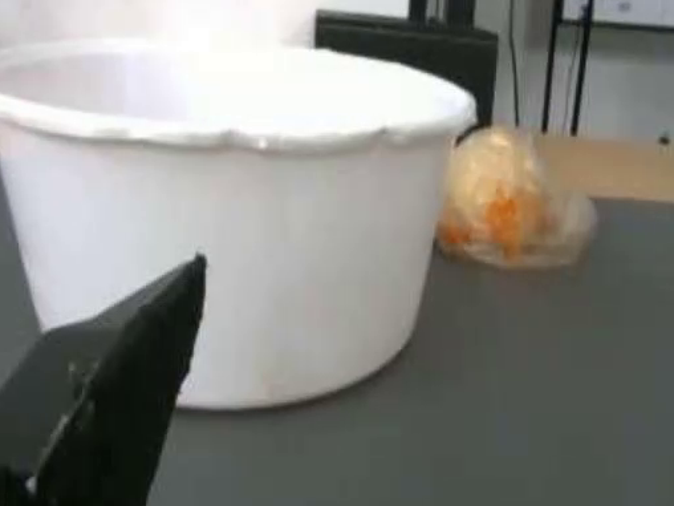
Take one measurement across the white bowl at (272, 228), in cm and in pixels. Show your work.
True size ≈ 17.8 cm
Opposite edges: (14, 217), (431, 236)
Size in the image = √((431 - 14)² + (236 - 217)²) = 417 px
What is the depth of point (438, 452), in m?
0.27
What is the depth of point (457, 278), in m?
0.42
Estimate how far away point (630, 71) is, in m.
2.98
